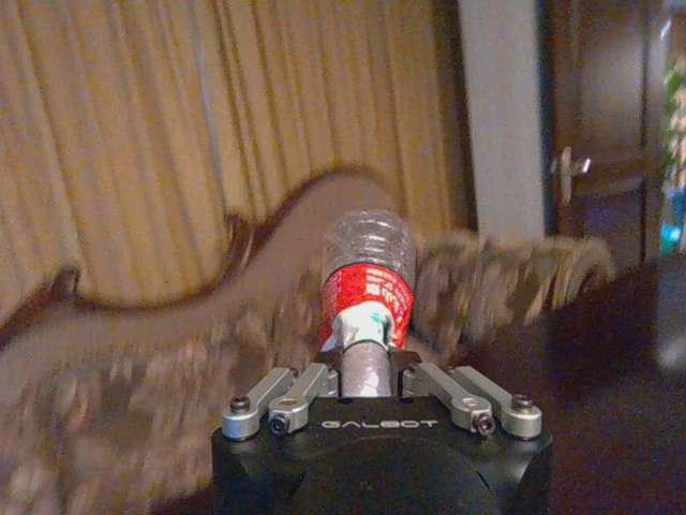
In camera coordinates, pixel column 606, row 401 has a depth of 42.3 centimetres.
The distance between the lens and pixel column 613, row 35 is 205.3 centimetres.
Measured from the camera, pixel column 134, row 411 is 113.0 centimetres away.
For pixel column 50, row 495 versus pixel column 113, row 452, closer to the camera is pixel column 50, row 495.
